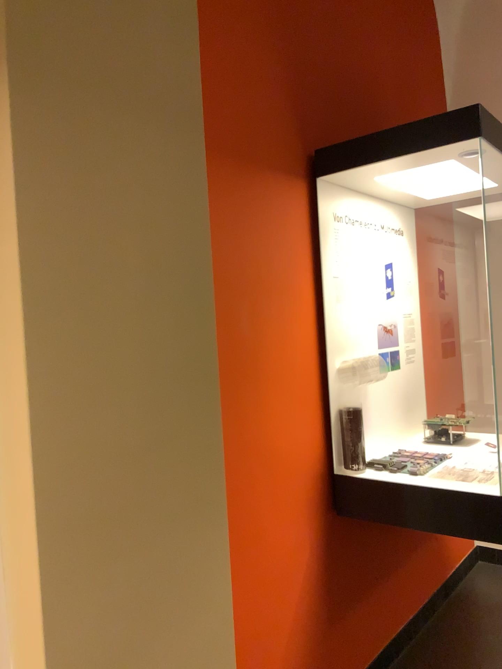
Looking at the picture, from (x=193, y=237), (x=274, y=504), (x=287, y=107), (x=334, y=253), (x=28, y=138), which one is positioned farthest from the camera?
(x=334, y=253)

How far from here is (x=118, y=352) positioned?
1.20 meters

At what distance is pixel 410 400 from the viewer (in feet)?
8.65

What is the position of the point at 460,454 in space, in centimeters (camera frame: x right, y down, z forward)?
(80, 48, 212)

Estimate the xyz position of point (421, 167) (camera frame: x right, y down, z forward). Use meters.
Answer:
(0.61, -0.57, 2.00)

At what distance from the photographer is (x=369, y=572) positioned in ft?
7.47

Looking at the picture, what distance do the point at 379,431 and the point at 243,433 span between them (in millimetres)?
874

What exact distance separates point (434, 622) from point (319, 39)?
259 centimetres

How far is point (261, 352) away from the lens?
70.7 inches

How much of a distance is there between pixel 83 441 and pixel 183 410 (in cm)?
29

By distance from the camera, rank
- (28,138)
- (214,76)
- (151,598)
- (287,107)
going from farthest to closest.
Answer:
(287,107), (214,76), (151,598), (28,138)

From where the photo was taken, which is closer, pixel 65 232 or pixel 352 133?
pixel 65 232

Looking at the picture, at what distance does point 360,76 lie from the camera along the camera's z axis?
244cm

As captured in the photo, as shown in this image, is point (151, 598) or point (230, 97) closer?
point (151, 598)

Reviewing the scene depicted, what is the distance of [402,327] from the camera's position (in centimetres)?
259

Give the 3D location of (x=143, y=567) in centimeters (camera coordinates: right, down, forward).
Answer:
(-23, 52, 123)

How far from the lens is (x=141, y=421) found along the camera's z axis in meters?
1.24

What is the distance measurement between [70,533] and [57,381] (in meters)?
0.30

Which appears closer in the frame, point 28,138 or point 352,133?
point 28,138

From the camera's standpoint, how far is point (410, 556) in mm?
2639

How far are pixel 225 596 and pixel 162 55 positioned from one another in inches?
53.0

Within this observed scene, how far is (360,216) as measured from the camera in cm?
233

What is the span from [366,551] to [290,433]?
746 millimetres
